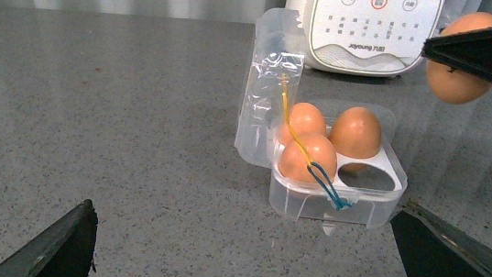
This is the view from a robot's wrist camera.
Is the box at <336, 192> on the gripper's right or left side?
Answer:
Looks like right.
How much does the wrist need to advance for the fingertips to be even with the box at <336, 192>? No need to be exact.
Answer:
0.14 metres from the fingertips.
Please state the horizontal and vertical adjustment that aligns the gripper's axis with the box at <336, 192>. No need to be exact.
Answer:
Move 0.08 metres to the right and 0.10 metres down.
